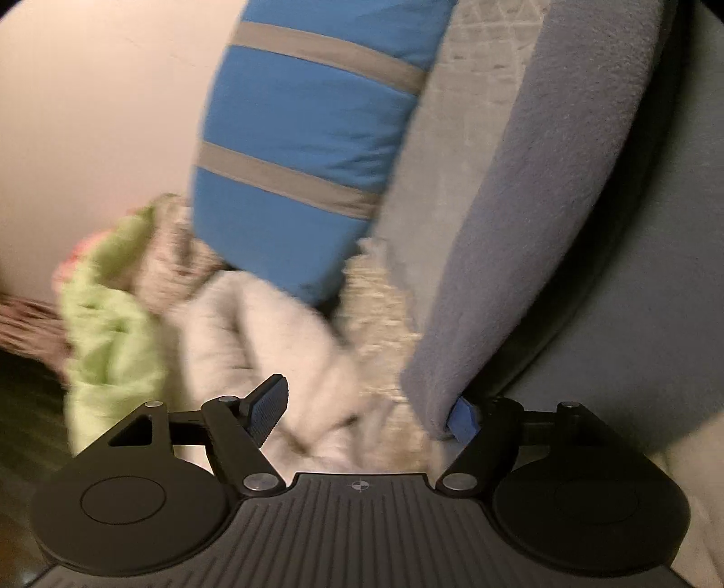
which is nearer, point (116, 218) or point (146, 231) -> Point (146, 231)
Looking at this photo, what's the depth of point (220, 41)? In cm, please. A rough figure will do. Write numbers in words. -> Sixty-two centimetres
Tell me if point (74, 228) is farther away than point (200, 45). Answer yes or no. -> Yes
